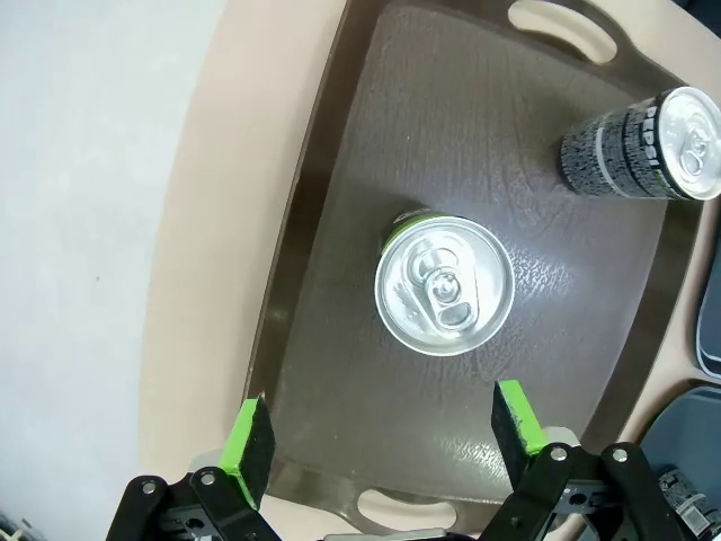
The camera sees the silver-topped can at (445, 284) at a depth of 6 inches.
The direct distance between the brown tray at (338, 169) and the silver-topped can at (445, 284) works out to 5 inches.
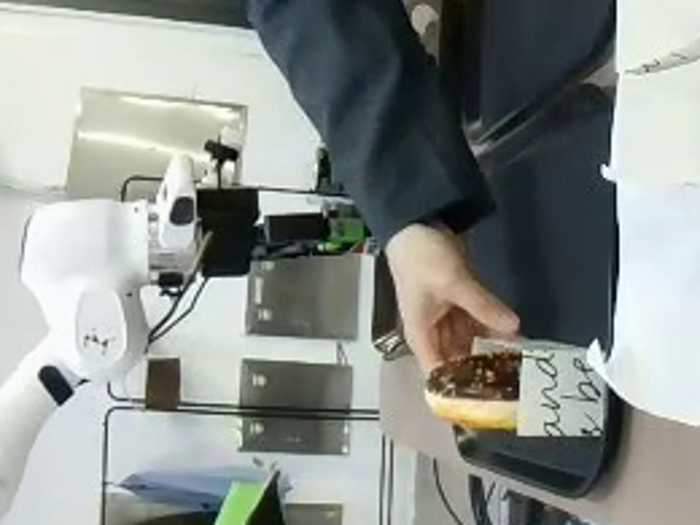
The camera sees the point at (523, 354) at a depth of 24 inches.
The direct distance between the point at (585, 1) and the point at (450, 297) works out to 9 inches.
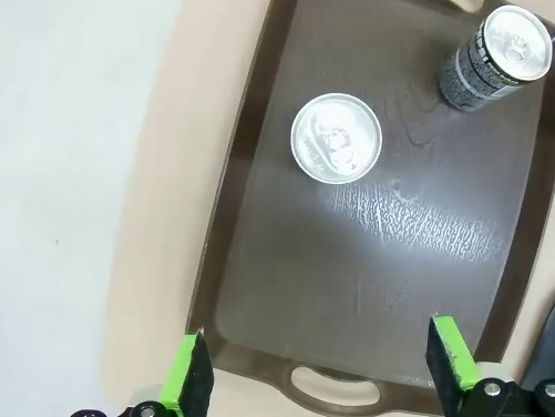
The camera sees the brown tray at (275, 275) at a depth of 14 inches.
The direct distance between the brown tray at (275, 275) and the point at (359, 403) works out to 6 inches.
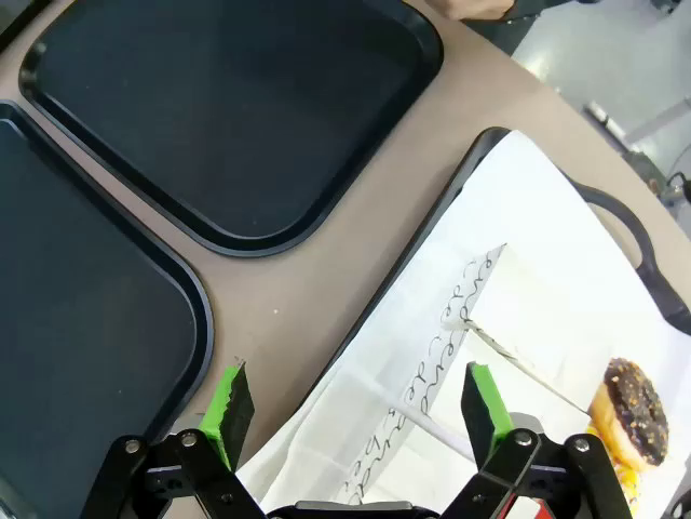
The camera sees the point at (156, 424) at a depth of 9 inches.
The direct distance between the point at (156, 424) and the point at (153, 115) works out to 9 inches.
